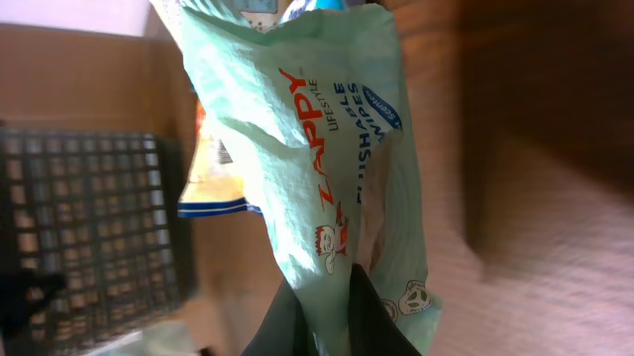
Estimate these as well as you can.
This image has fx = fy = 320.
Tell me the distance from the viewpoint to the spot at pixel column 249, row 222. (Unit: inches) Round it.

About 14 in

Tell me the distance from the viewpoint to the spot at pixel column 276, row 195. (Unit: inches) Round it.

About 3 in

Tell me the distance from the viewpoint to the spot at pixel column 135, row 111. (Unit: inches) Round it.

About 35 in

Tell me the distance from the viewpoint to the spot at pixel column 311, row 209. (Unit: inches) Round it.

About 3 in

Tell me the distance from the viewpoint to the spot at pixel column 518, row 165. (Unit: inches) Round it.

About 5 in

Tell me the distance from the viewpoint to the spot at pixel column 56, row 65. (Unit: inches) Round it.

About 31 in

